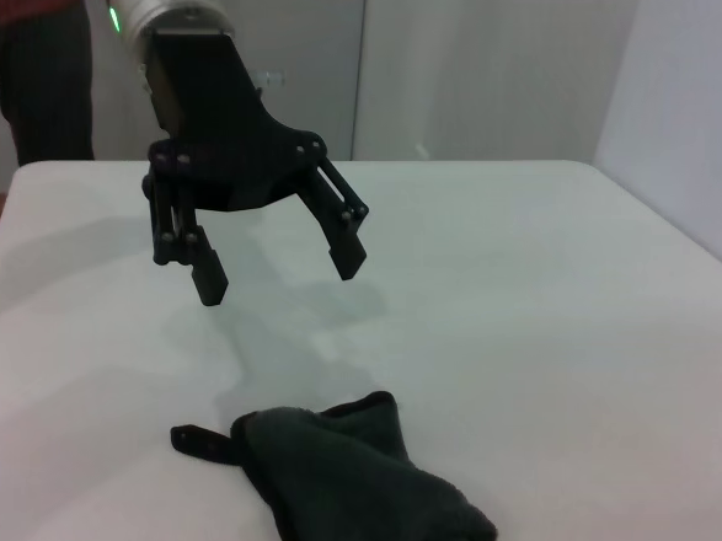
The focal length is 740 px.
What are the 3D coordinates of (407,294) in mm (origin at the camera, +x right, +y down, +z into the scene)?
(34, 18, 544)

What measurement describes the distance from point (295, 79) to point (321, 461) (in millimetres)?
1505

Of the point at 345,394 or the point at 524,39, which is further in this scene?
the point at 524,39

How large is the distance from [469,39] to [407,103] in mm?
300

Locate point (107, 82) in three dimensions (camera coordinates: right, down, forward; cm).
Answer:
(-53.7, -39.8, 159.9)

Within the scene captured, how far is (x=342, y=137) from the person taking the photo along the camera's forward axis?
6.260 ft

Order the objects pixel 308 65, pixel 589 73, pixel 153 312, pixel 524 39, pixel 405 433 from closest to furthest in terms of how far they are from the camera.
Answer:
pixel 405 433 < pixel 153 312 < pixel 589 73 < pixel 524 39 < pixel 308 65

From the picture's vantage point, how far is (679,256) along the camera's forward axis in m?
0.652

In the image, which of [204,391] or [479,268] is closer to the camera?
[204,391]

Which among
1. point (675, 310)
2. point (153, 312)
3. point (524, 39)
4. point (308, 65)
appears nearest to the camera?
point (153, 312)

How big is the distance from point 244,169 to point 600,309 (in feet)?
1.040

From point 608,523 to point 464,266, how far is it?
254 mm

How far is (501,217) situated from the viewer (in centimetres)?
67.9

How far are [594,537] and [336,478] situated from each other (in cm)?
13.2

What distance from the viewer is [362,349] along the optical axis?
18.93 inches

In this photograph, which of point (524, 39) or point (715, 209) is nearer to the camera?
point (715, 209)

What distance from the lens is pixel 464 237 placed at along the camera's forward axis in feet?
2.078

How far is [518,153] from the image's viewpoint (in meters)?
1.094

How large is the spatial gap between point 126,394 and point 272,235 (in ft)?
0.701

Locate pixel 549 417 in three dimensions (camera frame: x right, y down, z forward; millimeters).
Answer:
(112, 88, 444)

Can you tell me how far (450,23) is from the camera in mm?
1306

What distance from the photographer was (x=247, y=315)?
501mm

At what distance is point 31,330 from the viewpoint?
0.463m
